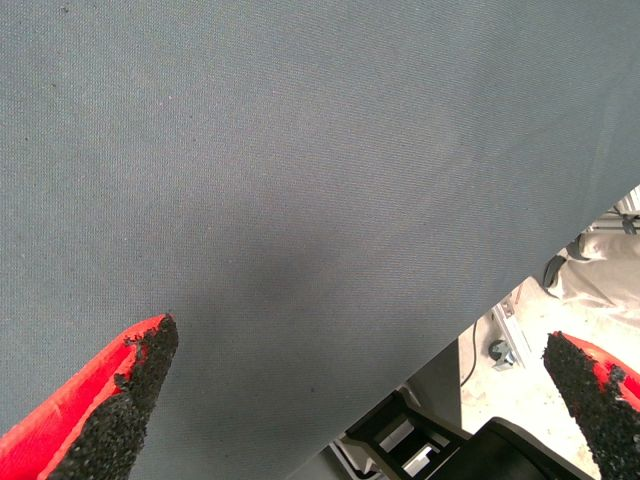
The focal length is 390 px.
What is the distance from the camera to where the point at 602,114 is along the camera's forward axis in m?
0.22

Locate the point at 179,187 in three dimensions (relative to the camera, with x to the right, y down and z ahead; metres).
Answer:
(-0.055, -0.021, 0.145)

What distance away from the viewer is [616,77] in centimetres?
22.6

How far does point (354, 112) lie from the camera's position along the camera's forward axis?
16.9cm

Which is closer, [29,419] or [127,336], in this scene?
[29,419]

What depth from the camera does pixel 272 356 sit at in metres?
0.16

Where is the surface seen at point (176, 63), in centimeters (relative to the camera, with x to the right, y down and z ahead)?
(-5.5, -6.7, 14.2)

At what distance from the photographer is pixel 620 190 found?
232mm

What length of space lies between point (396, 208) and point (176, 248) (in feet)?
0.32

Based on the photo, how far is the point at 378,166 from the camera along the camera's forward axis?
6.87 inches

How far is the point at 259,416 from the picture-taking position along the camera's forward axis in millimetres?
161

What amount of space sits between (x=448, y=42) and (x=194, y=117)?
0.409 ft

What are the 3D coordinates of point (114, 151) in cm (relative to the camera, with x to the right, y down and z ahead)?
(-7.5, -3.3, 13.7)

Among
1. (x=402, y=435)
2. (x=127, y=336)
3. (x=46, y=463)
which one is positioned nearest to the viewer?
(x=46, y=463)

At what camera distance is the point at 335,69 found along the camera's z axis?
0.17 metres

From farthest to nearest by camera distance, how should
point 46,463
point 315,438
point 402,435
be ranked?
point 402,435, point 315,438, point 46,463

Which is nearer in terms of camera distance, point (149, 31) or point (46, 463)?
point (46, 463)

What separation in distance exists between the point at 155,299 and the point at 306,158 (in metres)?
0.08

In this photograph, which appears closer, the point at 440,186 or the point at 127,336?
the point at 127,336

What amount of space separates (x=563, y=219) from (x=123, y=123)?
0.729ft

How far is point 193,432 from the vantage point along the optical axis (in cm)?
15.2

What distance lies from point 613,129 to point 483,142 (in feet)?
0.32

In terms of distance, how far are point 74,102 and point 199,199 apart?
52 mm
